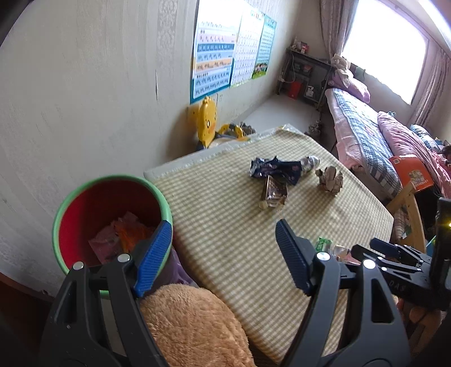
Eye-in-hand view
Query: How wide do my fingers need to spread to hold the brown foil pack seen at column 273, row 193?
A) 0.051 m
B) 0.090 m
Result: A
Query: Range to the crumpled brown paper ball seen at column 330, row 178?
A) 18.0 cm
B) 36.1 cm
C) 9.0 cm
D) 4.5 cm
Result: B
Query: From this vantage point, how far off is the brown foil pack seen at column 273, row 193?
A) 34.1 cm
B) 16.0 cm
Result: A
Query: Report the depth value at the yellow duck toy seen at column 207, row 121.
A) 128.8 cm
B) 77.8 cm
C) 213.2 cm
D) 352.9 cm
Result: B
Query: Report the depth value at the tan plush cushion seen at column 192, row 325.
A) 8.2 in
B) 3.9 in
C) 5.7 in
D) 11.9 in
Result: C
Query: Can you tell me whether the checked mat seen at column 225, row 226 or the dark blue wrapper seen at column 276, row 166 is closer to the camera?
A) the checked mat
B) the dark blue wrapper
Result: A
